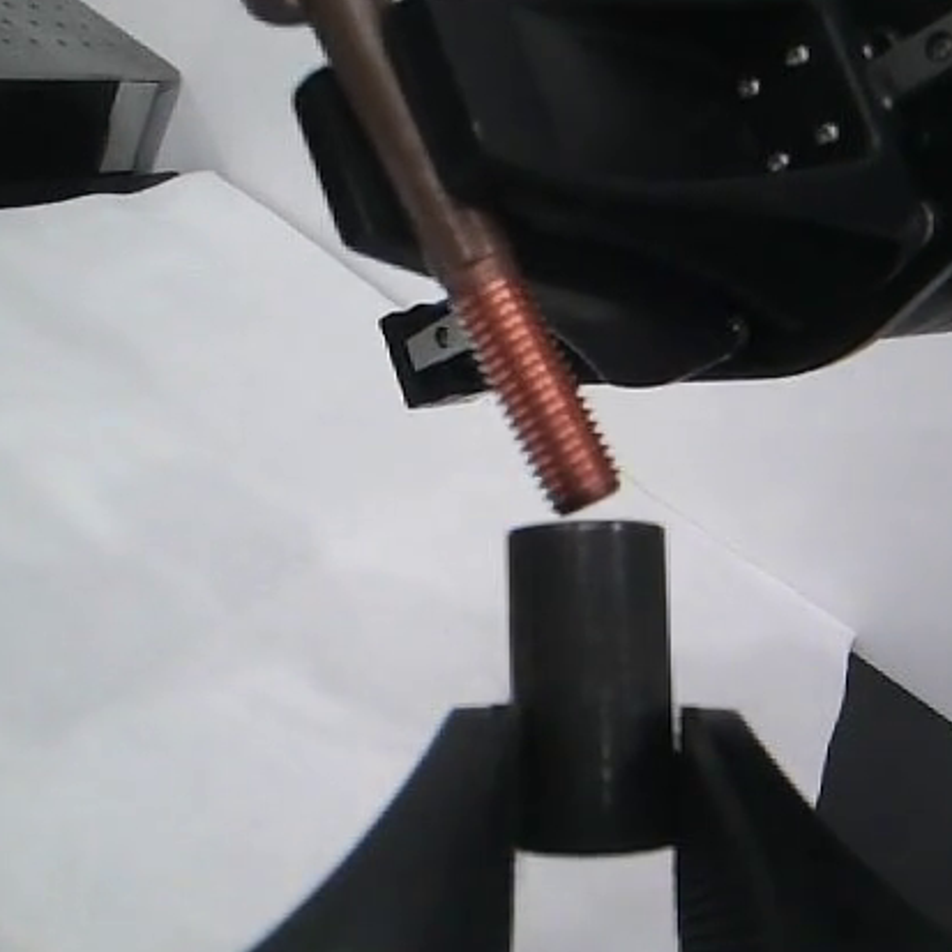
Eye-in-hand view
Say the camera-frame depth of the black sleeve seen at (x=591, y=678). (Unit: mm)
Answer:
118 mm.
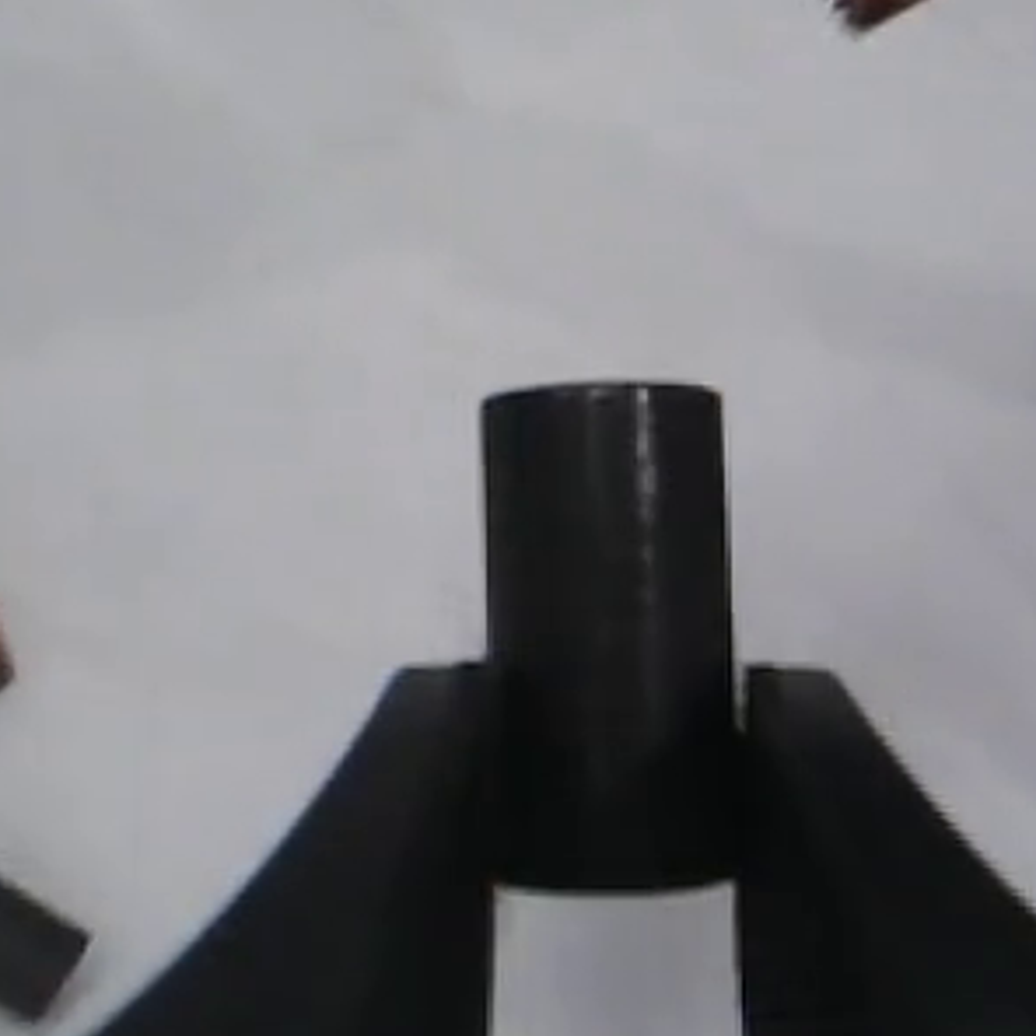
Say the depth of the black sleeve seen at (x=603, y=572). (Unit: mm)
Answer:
119 mm.
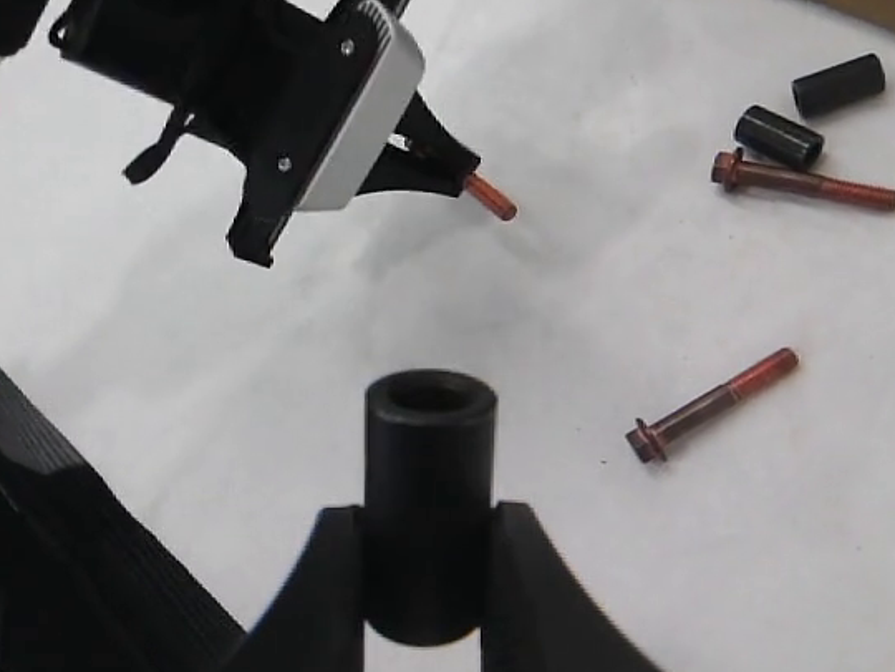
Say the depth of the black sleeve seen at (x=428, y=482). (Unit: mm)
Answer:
104 mm.
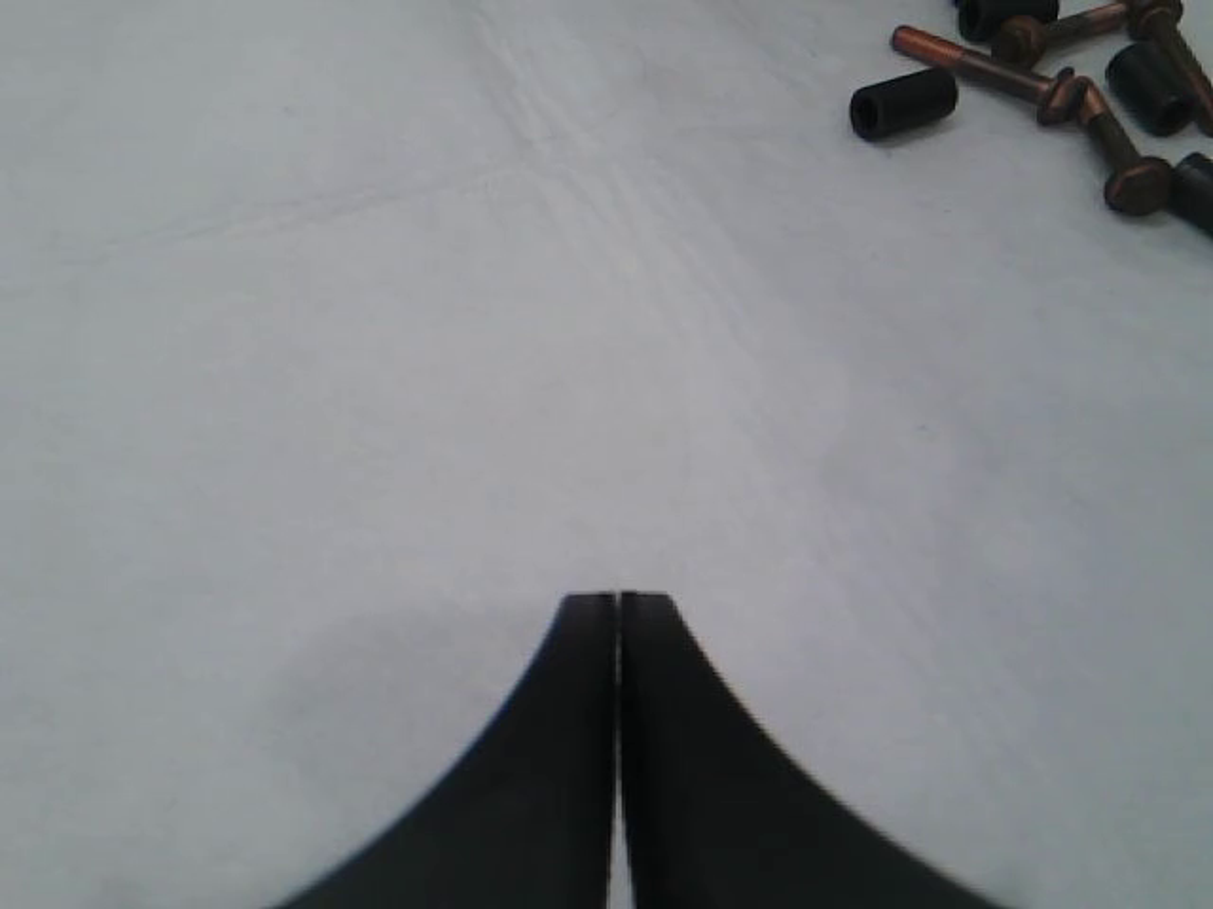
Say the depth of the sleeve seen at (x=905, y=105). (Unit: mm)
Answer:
330 mm.
